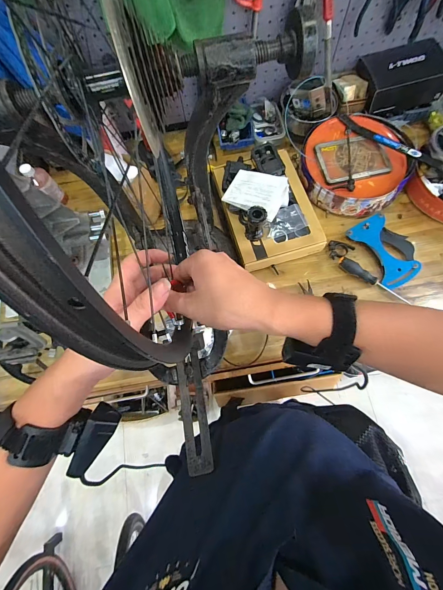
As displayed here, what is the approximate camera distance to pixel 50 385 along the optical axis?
26.4 cm

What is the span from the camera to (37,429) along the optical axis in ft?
0.86

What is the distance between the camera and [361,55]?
2.520 ft

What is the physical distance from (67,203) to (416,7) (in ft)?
3.56

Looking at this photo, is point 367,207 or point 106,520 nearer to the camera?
point 367,207

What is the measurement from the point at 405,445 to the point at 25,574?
5.311 feet

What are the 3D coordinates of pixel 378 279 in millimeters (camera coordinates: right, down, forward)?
(402, -41, 706)

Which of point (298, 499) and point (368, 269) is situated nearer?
point (298, 499)

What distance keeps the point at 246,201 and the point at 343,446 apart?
54.6 centimetres

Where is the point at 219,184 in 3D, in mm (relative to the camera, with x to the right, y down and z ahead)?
(-5, -312, 776)

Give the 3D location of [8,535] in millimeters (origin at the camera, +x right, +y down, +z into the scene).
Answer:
(-195, 220, 274)

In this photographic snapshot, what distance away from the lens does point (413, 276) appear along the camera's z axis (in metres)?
0.72

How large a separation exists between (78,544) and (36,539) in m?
0.17

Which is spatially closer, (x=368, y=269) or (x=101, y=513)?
(x=368, y=269)

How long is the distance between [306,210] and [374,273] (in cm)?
24.4

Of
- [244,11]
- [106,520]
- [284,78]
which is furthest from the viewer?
[106,520]

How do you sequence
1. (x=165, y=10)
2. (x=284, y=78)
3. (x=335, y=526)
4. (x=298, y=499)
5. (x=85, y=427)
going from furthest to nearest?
(x=284, y=78)
(x=165, y=10)
(x=85, y=427)
(x=298, y=499)
(x=335, y=526)

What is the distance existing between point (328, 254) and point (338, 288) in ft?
0.32

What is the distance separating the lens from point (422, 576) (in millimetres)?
178

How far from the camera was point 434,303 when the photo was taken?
2.351 ft

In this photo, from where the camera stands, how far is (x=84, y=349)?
145 mm

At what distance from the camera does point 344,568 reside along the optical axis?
0.607 feet

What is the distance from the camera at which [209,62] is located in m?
0.27
